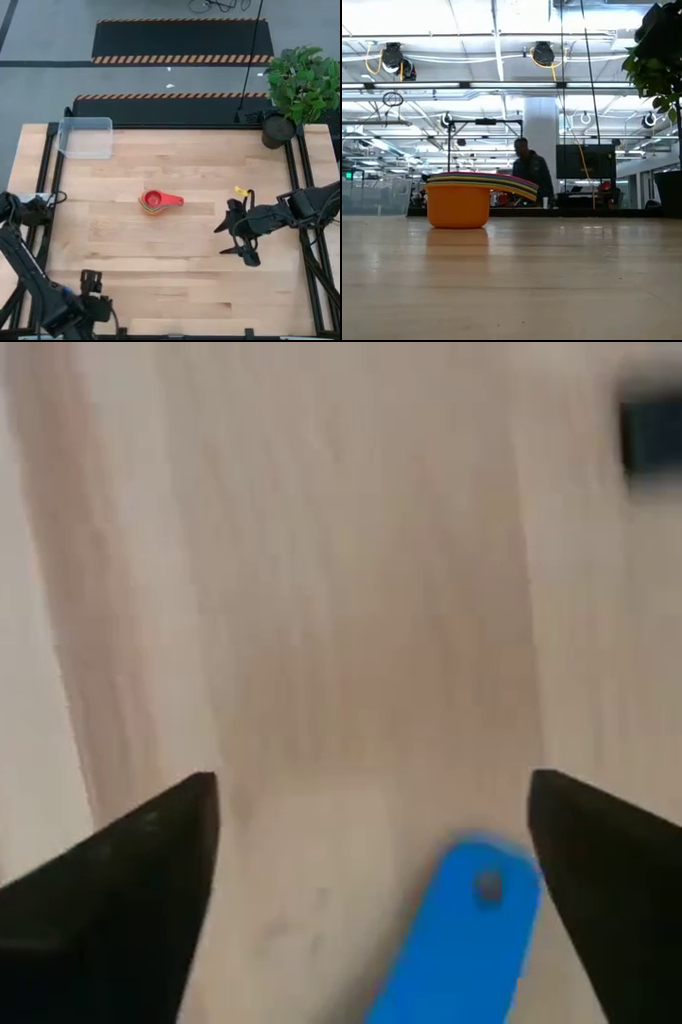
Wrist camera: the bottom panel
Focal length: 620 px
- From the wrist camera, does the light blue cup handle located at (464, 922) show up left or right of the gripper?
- Right.
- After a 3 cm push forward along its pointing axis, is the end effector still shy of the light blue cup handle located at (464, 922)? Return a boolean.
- true
